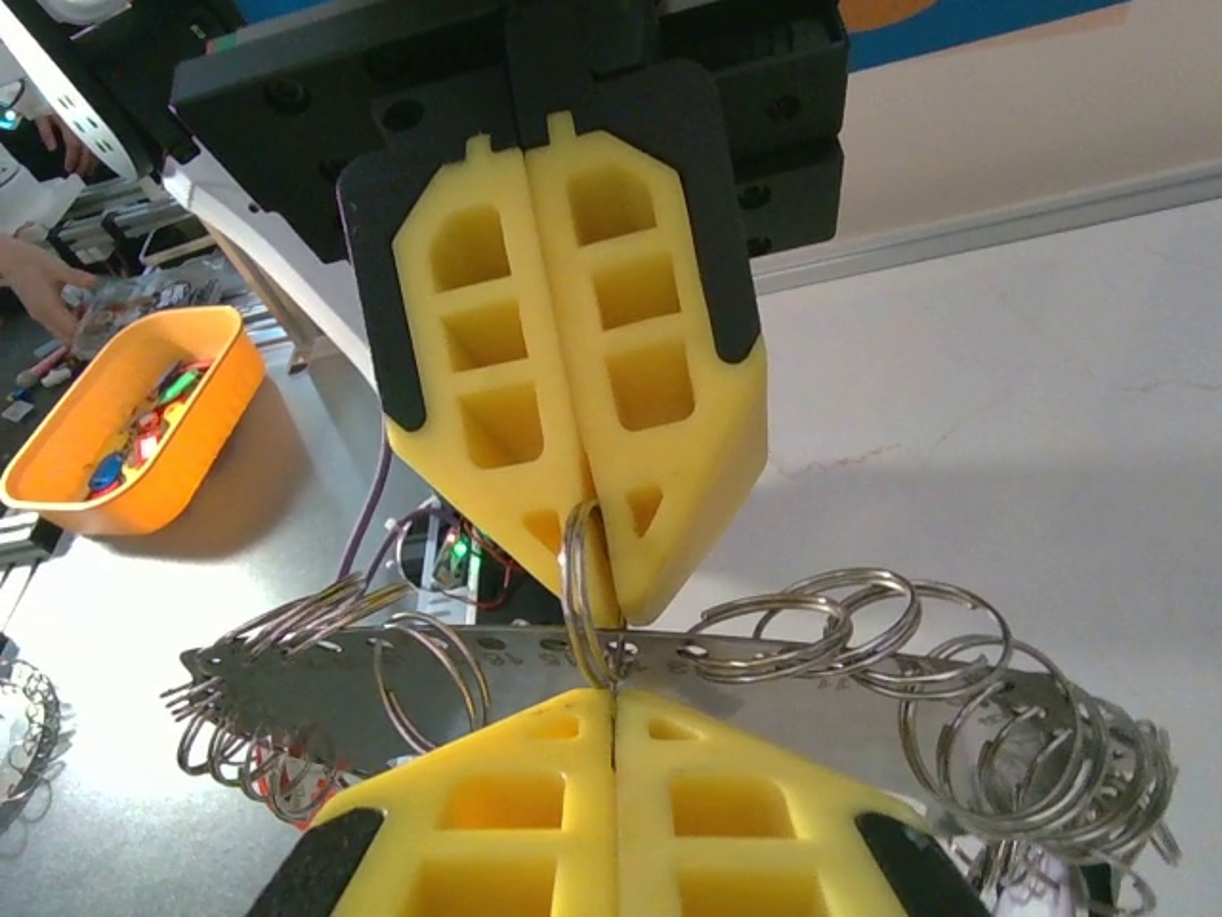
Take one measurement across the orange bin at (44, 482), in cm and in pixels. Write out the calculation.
Actual size ≈ 24.8 cm
Edges: (63, 528), (236, 310)
Size in pixels = √((236 - 63)² + (528 - 310)²) = 278 px
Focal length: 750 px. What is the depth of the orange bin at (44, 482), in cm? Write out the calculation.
Depth = focal length · actual size / size in pixels = 750 · 24.8 / 278 = 66.9 cm
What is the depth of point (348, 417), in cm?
69.8
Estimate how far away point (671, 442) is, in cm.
9.3
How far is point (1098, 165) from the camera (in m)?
0.704
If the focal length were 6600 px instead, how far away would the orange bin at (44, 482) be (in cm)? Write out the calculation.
Depth = focal length · actual size / size in pixels = 6600 · 24.8 / 278 = 588.8 cm
